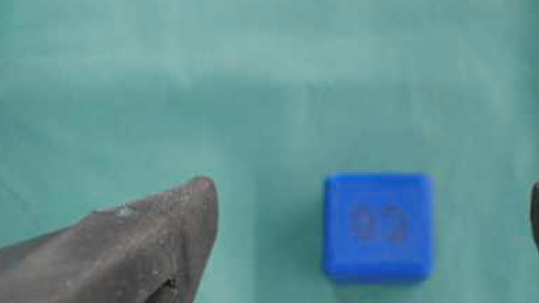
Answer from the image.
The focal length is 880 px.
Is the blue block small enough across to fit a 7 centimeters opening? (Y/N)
Y
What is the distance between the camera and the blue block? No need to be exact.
32 centimeters
